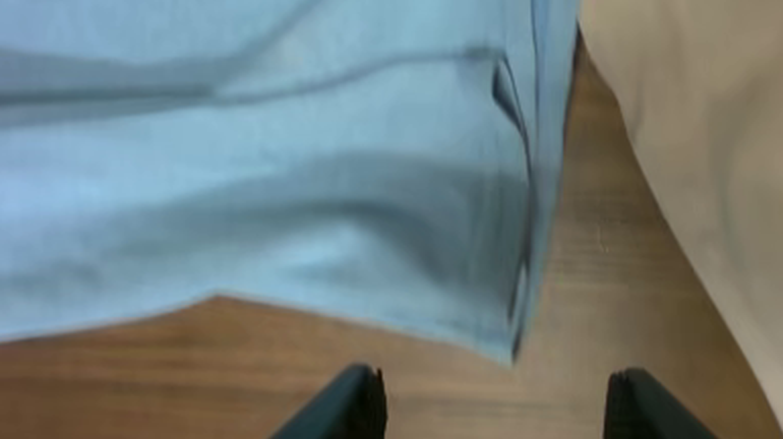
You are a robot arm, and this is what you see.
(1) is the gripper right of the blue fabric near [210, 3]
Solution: yes
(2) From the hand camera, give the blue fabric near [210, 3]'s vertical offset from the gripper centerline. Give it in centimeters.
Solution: up: 2.7 cm
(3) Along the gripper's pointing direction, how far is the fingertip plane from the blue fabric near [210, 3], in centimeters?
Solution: 15.1 cm
